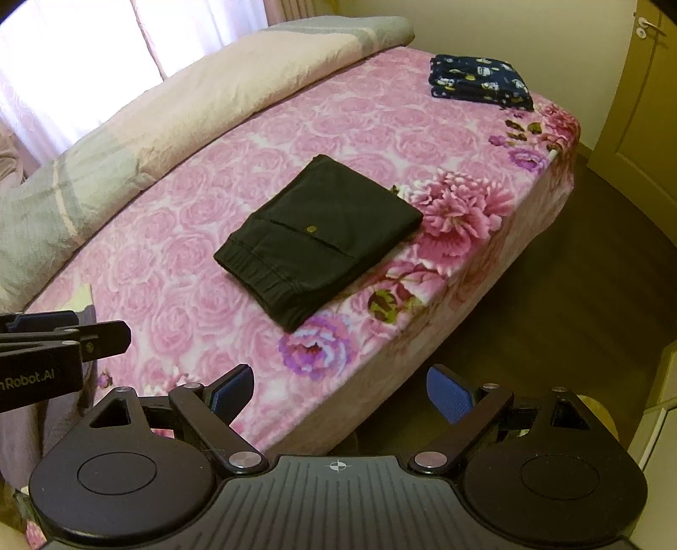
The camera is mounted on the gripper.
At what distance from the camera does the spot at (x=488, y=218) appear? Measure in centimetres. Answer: About 52.7 cm
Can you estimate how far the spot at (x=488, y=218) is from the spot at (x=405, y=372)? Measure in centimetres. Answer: About 33.3 cm
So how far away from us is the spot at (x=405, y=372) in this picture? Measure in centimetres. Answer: About 58.7 cm
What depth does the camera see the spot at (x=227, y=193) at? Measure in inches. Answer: About 26.4 in
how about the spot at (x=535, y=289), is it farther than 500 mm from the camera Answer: Yes
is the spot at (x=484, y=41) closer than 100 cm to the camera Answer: No
